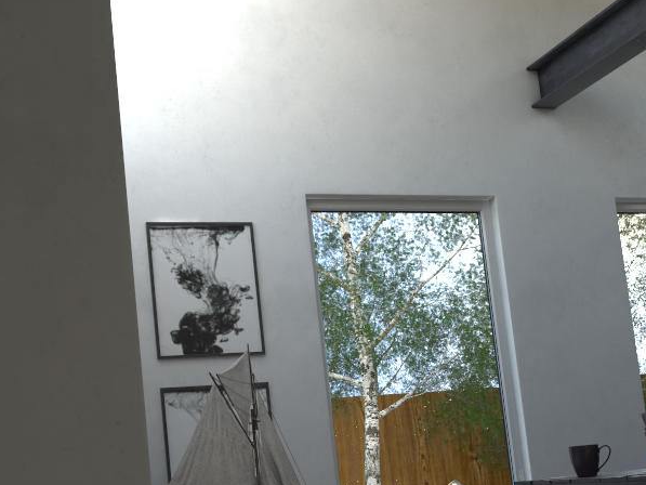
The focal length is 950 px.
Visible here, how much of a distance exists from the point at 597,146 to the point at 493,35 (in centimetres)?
76

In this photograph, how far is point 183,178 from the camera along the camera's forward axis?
4112 mm

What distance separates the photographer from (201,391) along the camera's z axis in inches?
153

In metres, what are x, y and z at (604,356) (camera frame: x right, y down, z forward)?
(1.37, 0.56, 4.69)

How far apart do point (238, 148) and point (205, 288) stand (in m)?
0.66

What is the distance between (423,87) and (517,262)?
945 mm

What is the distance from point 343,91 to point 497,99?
0.82m

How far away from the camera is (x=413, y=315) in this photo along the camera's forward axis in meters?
4.46

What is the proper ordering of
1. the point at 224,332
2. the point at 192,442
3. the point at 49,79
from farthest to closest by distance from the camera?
1. the point at 224,332
2. the point at 192,442
3. the point at 49,79

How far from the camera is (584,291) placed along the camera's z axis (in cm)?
474

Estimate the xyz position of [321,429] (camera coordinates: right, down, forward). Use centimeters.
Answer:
(-1, 81, 405)

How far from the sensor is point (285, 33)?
448cm

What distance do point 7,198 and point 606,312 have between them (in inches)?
136

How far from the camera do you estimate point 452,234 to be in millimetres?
4653

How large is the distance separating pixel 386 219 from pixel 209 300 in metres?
1.01

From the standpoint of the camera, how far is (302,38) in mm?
4507

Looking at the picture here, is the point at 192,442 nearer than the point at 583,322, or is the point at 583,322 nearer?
the point at 192,442

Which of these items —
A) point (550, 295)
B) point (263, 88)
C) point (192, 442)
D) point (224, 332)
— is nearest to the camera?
point (192, 442)

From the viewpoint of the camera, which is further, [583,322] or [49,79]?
[583,322]

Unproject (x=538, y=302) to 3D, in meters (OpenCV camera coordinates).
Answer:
(1.03, 0.29, 4.62)

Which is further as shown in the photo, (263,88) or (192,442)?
(263,88)

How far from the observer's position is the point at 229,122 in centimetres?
426

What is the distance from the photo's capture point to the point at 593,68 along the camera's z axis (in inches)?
177
